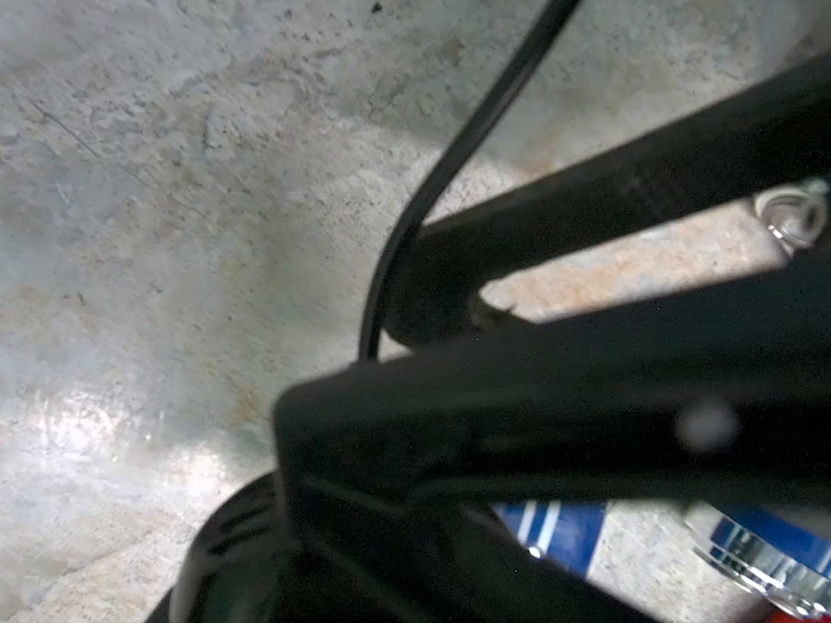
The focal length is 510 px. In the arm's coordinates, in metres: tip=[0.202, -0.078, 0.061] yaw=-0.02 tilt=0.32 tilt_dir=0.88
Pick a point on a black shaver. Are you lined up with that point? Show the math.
Black shaver: at (236, 580)
Spot straight below the gripper: (316, 460)
Offset right in the image ≈ -0.021 m
Offset up in the image ≈ 0.015 m, ignoring height (the point only appears below the landing spot because of the viewpoint)
Image right, in the arm's axes = (cos(yaw), sin(yaw)) = (cos(-0.02), sin(-0.02)) = (1.000, -0.020)
Image up, in the arm's axes = (-sin(yaw), cos(yaw)) = (0.020, 1.000)
Move = offset right * image right + offset up * image up = -0.021 * (1.000, -0.020) + 0.015 * (0.020, 1.000) = (-0.021, 0.015) m
New position = tip + move = (0.202, -0.078) + (-0.021, 0.015) = (0.181, -0.063) m
Distance to move = sqrt((-0.021)^2 + 0.015^2) = 0.026 m
Lined up (within 0.02 m)? 0.026 >= 0.02, so no
